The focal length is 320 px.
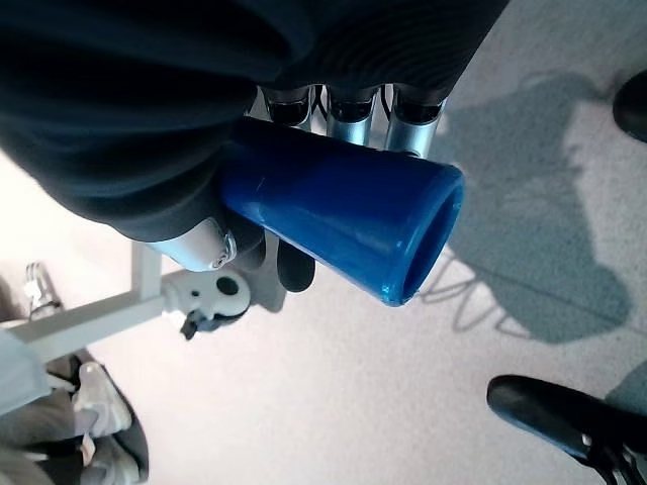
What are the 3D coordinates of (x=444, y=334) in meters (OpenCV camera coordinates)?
(0.185, 0.102, 0.435)

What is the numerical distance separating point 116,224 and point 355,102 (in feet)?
0.335

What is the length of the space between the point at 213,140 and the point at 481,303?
0.421m

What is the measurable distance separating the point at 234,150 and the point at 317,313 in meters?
0.455

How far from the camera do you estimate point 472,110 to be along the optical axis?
0.352m

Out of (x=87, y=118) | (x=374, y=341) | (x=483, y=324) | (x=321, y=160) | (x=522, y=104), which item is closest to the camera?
(x=87, y=118)

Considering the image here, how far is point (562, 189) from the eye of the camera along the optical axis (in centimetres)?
33.3

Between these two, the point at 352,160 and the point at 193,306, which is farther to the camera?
the point at 193,306

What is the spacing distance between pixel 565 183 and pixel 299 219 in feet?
1.214

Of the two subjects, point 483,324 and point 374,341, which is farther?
point 374,341

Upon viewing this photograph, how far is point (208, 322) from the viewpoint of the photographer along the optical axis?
0.530 meters

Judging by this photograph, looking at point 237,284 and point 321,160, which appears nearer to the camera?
point 321,160

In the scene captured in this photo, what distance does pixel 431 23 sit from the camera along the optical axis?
6.5 cm

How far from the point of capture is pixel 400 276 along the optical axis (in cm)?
7.4

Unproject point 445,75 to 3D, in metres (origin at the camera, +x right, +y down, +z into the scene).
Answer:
(0.035, -0.047, 0.083)

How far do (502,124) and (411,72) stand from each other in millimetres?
336

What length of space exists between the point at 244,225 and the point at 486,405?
469 millimetres

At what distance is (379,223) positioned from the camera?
0.243 ft

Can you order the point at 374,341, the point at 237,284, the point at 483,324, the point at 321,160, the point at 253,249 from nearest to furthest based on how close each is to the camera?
the point at 321,160 < the point at 253,249 < the point at 483,324 < the point at 374,341 < the point at 237,284

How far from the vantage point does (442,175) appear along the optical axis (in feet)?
0.246

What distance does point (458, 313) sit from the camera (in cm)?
41.9

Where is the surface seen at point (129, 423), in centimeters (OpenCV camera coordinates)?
(-52.8, 48.8, 96.2)

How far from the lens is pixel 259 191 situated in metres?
0.091
